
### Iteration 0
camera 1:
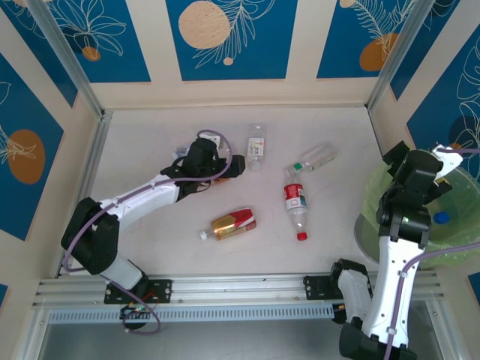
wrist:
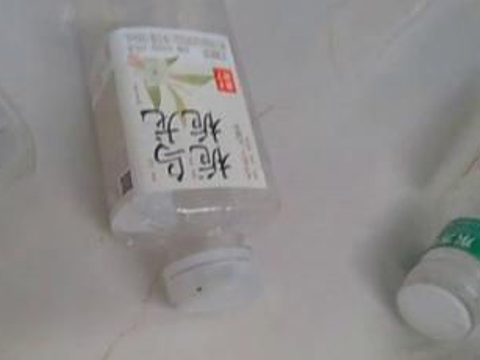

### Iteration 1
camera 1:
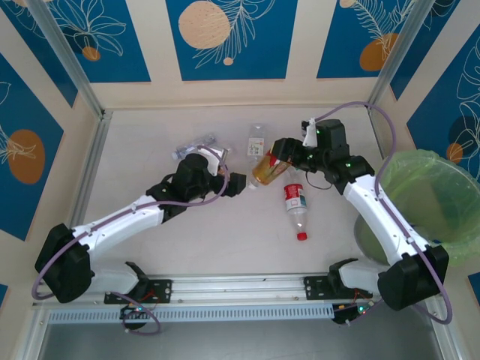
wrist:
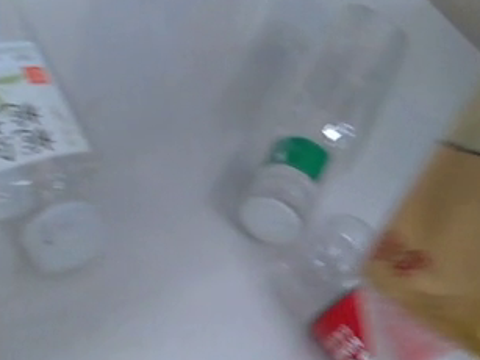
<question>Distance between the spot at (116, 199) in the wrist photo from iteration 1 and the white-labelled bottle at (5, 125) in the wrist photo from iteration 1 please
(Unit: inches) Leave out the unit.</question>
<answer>3</answer>
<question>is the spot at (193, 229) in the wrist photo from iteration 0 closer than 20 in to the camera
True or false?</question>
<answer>true</answer>
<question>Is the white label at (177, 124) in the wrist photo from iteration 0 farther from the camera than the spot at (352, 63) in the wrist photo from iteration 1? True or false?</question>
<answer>false</answer>
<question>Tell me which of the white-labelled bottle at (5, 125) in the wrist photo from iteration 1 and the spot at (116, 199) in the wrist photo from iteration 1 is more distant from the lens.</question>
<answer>spot at (116, 199) in the wrist photo from iteration 1</answer>
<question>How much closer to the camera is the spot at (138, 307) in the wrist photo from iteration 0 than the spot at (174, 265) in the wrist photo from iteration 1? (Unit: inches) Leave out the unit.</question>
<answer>3</answer>
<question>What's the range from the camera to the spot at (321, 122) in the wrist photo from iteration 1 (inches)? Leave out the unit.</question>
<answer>16</answer>
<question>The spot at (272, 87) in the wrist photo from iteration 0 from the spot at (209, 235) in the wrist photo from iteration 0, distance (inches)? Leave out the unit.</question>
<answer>6</answer>
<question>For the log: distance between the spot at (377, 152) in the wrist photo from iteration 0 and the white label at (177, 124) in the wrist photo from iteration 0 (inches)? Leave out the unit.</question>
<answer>7</answer>
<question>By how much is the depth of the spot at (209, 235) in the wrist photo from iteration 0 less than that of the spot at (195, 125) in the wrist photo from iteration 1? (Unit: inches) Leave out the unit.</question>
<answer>7</answer>
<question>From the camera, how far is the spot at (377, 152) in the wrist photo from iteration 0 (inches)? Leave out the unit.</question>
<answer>15</answer>
